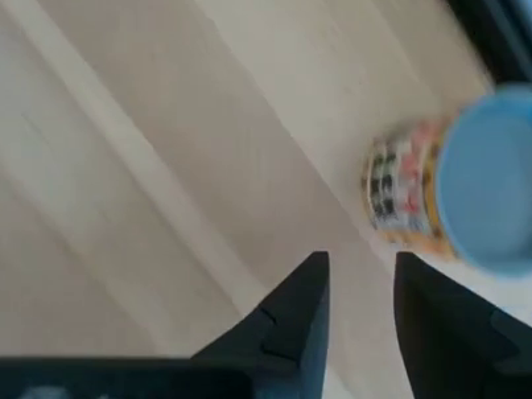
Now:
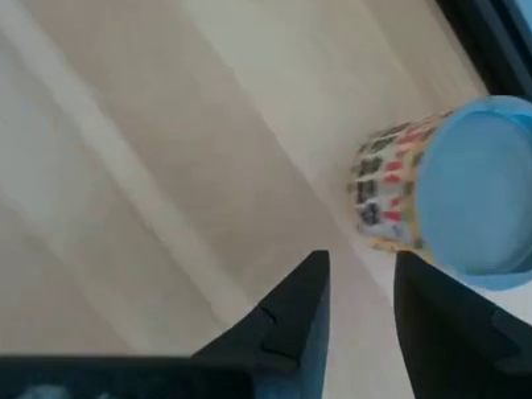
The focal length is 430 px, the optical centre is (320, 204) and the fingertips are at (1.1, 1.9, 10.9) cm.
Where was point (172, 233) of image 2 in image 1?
[192, 230]
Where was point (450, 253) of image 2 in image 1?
[469, 241]
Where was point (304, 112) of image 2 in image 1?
[318, 110]
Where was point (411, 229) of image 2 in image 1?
[428, 221]
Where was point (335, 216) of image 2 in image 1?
[350, 211]
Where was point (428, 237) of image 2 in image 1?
[445, 228]
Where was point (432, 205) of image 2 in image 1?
[449, 195]
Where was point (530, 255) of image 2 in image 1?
out of view
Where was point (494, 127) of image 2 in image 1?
[507, 121]
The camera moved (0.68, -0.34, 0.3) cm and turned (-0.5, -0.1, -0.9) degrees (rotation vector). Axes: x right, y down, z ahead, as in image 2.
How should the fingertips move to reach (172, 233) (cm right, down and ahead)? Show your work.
Same point in image 1: (192, 230)
Lens distortion: small
Without the rotation = (192, 230) rotated by (0.5, 0.1, 0.9) degrees = (193, 224)
Shift in x = 193 - 172 = 21 px
Pixels from centre = 193 - 320 = -127 px
Depth = (focal length * move right - pixels from centre * move ahead) / shift = (430 * 0.68 - (-127) * 0.3) / 21 = (292.4 - (-38.1)) / 21 = 330.5 / 21 = 15.7 cm
Right of the camera = (x - centre x) * depth / focal length = (172 - 320) * 15.7 / 430 = -5.4 cm
Down from the camera = (y - centre y) * depth / focal length = (233 - 204) * 15.7 / 430 = 1.1 cm
Offset = (right, down, depth) - fingertips = (-5.4, 1.1, 15.7) - (1.1, 1.9, 10.9) = (-6.5, -0.8, 4.8) cm
Between the fingers? no
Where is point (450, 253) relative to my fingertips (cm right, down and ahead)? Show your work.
Same point in image 1: (469, 241)
Lens distortion: small
Without the rotation = (469, 241) rotated by (0.5, 0.1, 0.9) degrees = (469, 240)
Shift in x = 469 - 450 = 19 px
Pixels from centre = 469 - 320 = 149 px
Depth = (focal length * move right - pixels from centre * move ahead) / shift = (430 * 0.68 - 149 * 0.3) / 19 = (292.4 - 44.7) / 19 = 247.7 / 19 = 13.0 cm
Right of the camera = (x - centre x) * depth / focal length = (450 - 320) * 13.0 / 430 = 3.9 cm
Down from the camera = (y - centre y) * depth / focal length = (253 - 204) * 13.0 / 430 = 1.5 cm
Offset = (right, down, depth) - fingertips = (3.9, 1.5, 13.0) - (1.1, 1.9, 10.9) = (2.8, -0.4, 2.1) cm
Between the fingers? no
